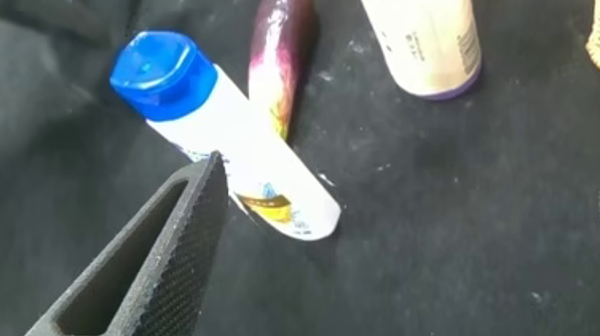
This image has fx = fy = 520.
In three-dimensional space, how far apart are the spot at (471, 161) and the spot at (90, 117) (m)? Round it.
approx. 0.37 meters
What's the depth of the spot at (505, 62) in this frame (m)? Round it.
approx. 0.35 meters
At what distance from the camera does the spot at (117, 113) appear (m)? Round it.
approx. 0.51 meters
